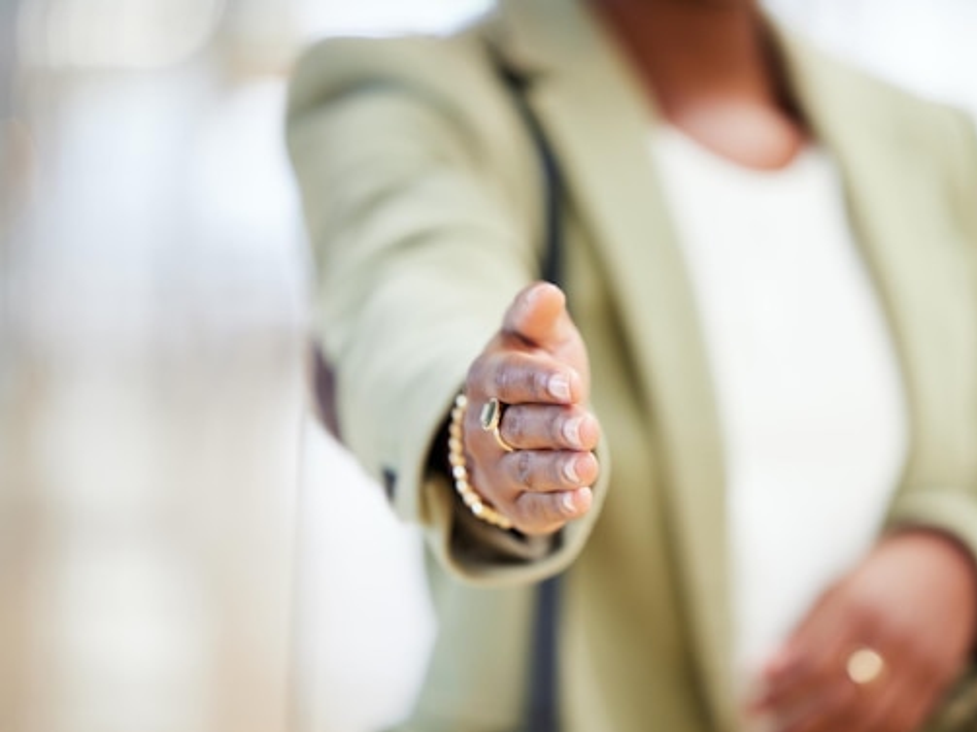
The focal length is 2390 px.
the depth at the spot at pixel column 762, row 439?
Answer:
127.4 cm.
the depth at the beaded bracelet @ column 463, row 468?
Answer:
94.4 cm.
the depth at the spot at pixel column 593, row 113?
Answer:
124.7 cm.
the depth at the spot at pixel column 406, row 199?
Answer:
109.3 cm.
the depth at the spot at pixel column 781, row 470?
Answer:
128.3 cm.
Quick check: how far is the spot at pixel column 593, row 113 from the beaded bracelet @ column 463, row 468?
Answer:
35.5 cm.
